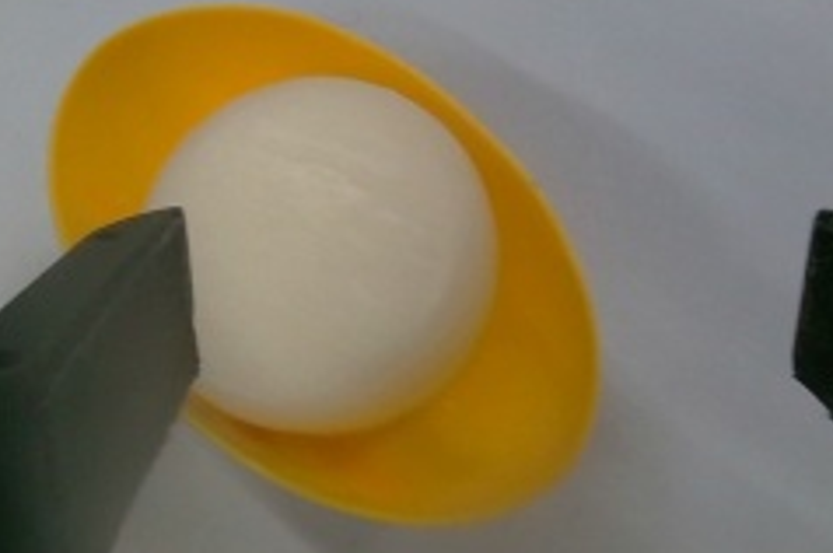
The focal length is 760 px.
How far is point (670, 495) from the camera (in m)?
0.166
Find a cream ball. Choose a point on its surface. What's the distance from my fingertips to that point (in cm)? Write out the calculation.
Where the fingertips would meet: pixel (485, 243), depth ≈ 11.2 cm
Cream ball: pixel (320, 180), depth ≈ 14.9 cm
Forward = object depth − fingertip depth = 14.9 − 11.2 = 3.7 cm
Right of the fingertips ≈ -2.9 cm
Down from the fingertips ≈ -1.0 cm
Straight-line distance = √(forward² + right² + down²) = √(3.7² + (-2.9)² + (-1.0)²) = 4.8 cm
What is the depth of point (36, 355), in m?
0.065
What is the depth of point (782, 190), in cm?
18.7
